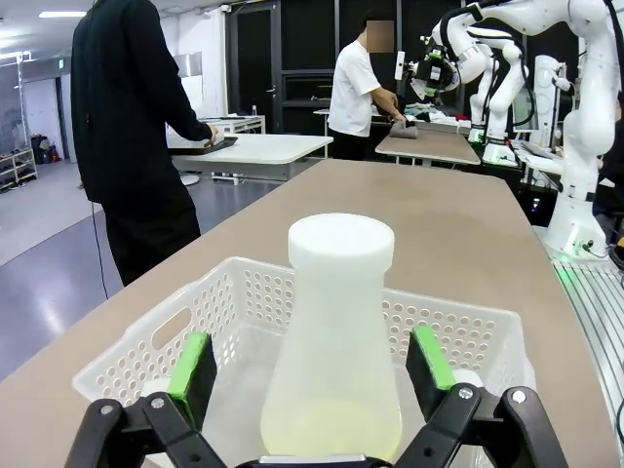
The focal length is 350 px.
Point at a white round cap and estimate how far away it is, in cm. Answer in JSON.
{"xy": [352, 243], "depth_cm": 15.8}
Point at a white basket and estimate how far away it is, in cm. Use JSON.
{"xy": [241, 302], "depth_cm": 36.6}
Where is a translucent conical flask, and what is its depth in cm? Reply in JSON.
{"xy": [332, 399], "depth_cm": 17.3}
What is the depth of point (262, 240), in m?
0.566
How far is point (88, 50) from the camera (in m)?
0.832
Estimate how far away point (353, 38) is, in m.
4.278
